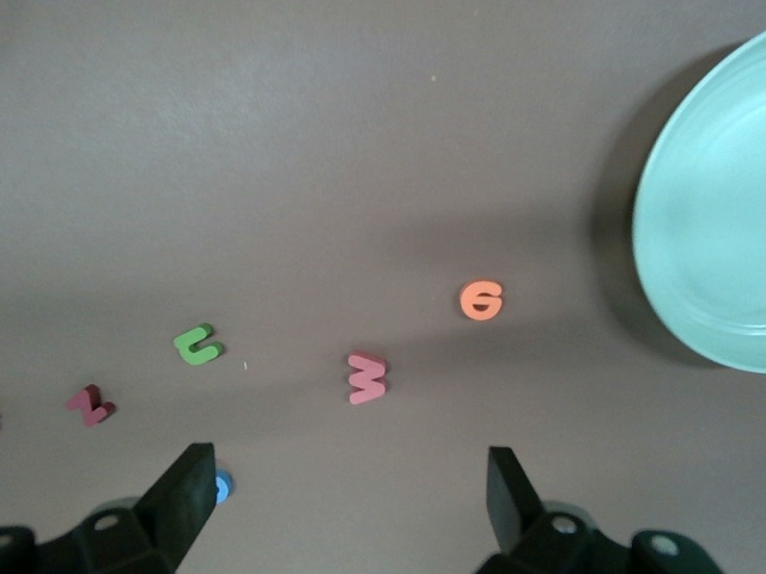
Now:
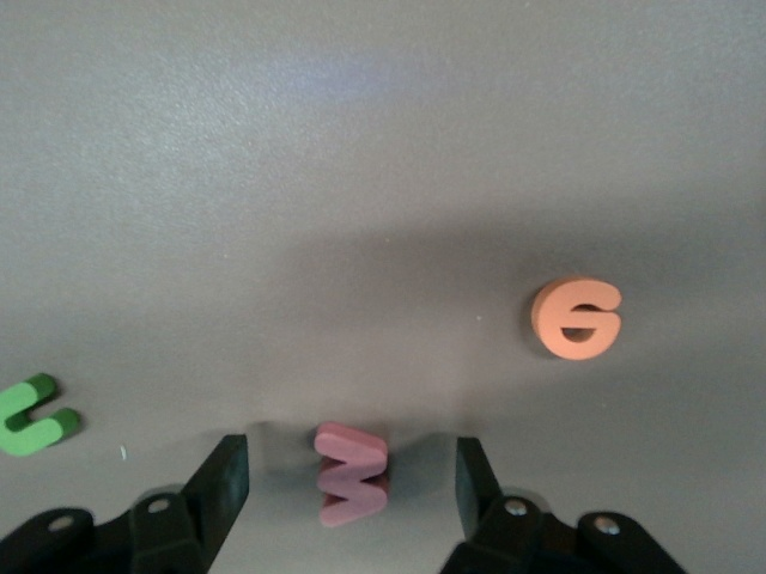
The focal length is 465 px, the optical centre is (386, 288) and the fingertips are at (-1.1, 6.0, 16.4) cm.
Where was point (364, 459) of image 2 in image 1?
[373, 369]
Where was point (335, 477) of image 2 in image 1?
[358, 378]
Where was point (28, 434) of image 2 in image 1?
[200, 354]
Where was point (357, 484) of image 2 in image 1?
[369, 382]
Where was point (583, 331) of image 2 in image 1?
[483, 306]
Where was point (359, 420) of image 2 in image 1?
[371, 348]
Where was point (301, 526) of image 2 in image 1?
[339, 405]
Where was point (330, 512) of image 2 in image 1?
[355, 396]
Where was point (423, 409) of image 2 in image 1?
[404, 344]
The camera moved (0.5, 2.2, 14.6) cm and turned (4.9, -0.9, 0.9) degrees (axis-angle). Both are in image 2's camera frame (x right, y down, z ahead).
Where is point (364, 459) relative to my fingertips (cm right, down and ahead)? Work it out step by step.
In image 1: (373, 369)
Lens distortion: small
Without the rotation = (373, 369) rotated by (-4.9, 0.9, -0.9) degrees = (382, 411)
Shift in y = 411 - 459 = -48 px
Pixels from centre = 411 - 288 = 123 px
Depth = (focal length × move down - pixels from centre × move ahead) / shift = (465 × 2.2 - 123 × 14.6) / (-48) = (1023 - 1795.8) / (-48) = -772.8 / (-48) = 16.1 cm
Right of the camera = (x - centre x) × depth / focal length = (364 - 386) × 16.1 / 465 = -0.8 cm
Down from the camera = (y - centre y) × depth / focal length = (459 - 288) × 16.1 / 465 = 5.9 cm
Offset = (right, down, depth) - fingertips = (-0.8, 5.9, 16.1) - (-1.1, 6.0, 16.4) = (0.3, -0.1, -0.3) cm
Is that point where the fingertips would close? yes
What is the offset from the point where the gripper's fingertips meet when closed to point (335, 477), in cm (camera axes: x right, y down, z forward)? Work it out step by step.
In image 1: (358, 378)
Lens distortion: small
Without the rotation = (358, 378) rotated by (-4.9, 0.9, -0.9) degrees = (367, 420)
Shift in y = 420 - 477 = -57 px
Pixels from centre = 420 - 288 = 132 px
Depth = (focal length × move down - pixels from centre × move ahead) / shift = (465 × 2.2 - 132 × 14.6) / (-57) = (1023 - 1927.2) / (-57) = -904.2 / (-57) = 15.9 cm
Right of the camera = (x - centre x) × depth / focal length = (335 - 386) × 15.9 / 465 = -1.7 cm
Down from the camera = (y - centre y) × depth / focal length = (477 - 288) × 15.9 / 465 = 6.5 cm
Offset = (right, down, depth) - fingertips = (-1.7, 6.5, 15.9) - (-1.1, 6.0, 16.4) = (-0.6, 0.5, -0.5) cm
Is that point where the fingertips would close? yes
